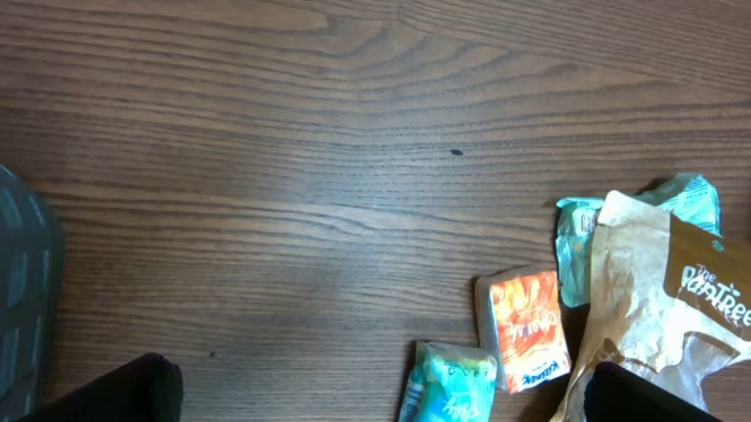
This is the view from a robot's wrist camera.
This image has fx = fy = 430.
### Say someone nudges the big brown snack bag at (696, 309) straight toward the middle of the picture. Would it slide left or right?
left

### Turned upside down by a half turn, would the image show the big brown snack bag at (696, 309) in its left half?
yes

